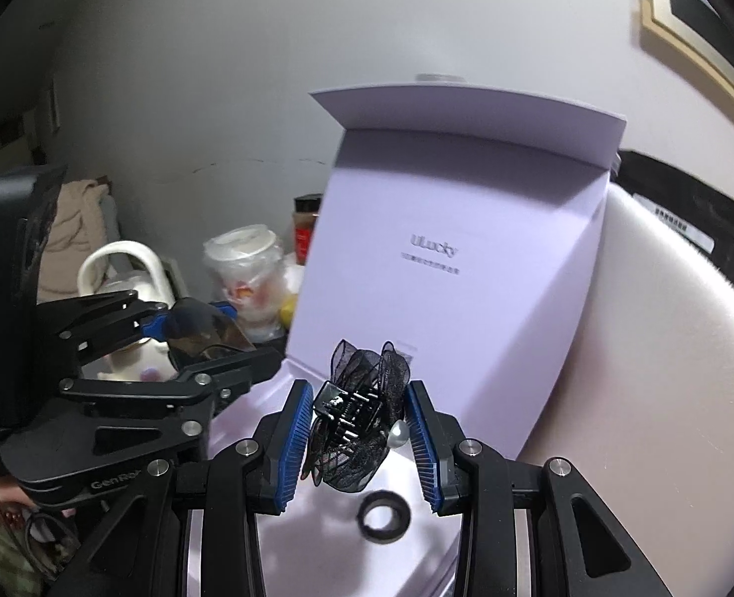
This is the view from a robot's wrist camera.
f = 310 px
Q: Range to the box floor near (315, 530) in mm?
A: 196
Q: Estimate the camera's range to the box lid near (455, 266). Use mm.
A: 206
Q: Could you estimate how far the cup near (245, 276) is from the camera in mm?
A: 335
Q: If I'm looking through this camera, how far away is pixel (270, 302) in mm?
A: 372
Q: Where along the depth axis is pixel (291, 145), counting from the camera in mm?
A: 450
